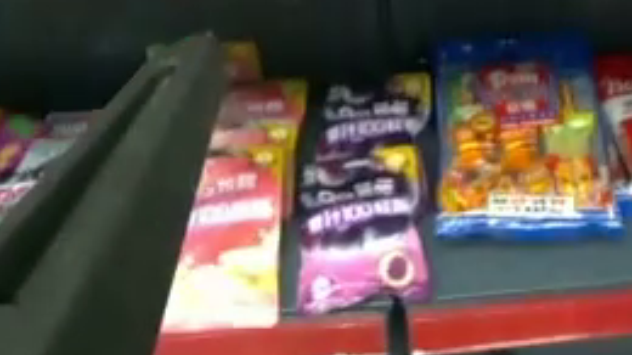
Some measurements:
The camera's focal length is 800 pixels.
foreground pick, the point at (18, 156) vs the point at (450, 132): point at (450, 132)
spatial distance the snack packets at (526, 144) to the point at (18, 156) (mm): 494
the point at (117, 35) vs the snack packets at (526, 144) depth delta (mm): 149
